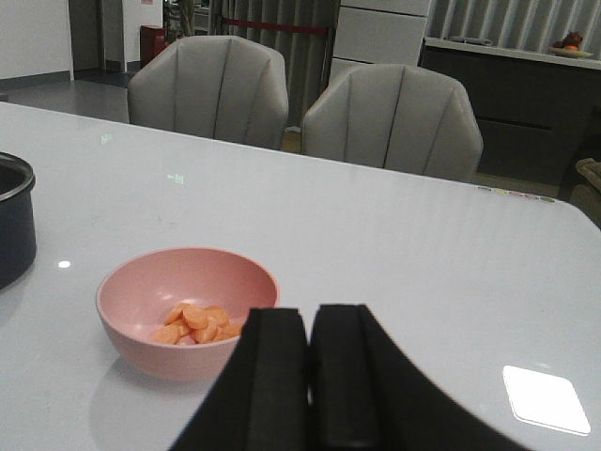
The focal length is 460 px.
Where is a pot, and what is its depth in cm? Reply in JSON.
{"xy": [13, 201], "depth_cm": 39.3}
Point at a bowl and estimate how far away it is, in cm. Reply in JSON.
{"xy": [136, 296], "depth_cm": 38.0}
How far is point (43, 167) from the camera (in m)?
0.695
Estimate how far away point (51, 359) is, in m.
0.349
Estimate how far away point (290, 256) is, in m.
0.541
